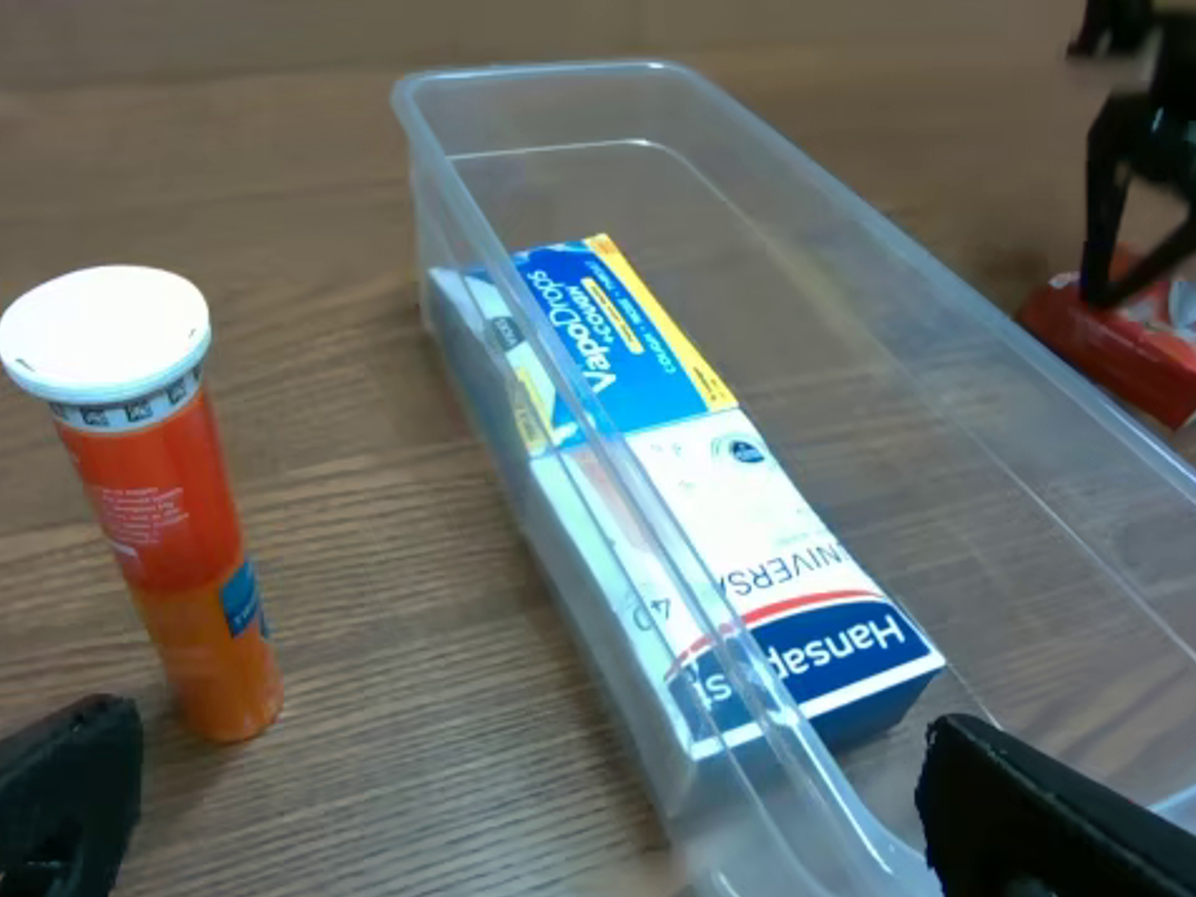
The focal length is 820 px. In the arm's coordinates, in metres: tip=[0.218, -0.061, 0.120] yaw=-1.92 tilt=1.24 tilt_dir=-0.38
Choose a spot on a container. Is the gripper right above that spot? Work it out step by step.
Container: at (104, 337)
Where the gripper would land: below the image
Gap right in the image ≈ -0.071 m
Gap up in the image ≈ 0.067 m
Image right, in the arm's axes = (cos(yaw), sin(yaw)) = (cos(-1.92), sin(-1.92)) = (-0.342, -0.940)
Image up, in the arm's axes = (-sin(yaw), cos(yaw)) = (0.940, -0.342)
Move = gap right × image right + gap up × image up = -0.071 × (-0.342, -0.940) + 0.067 × (0.940, -0.342) = (0.087, 0.044) m
Target = tip + move = (0.218, -0.061) + (0.087, 0.044) = (0.305, -0.017) m
Length of the move = √(0.087² + 0.044²) = 0.097 m
Lined up (within 0.02 m)? 0.097 ≥ 0.02, so no
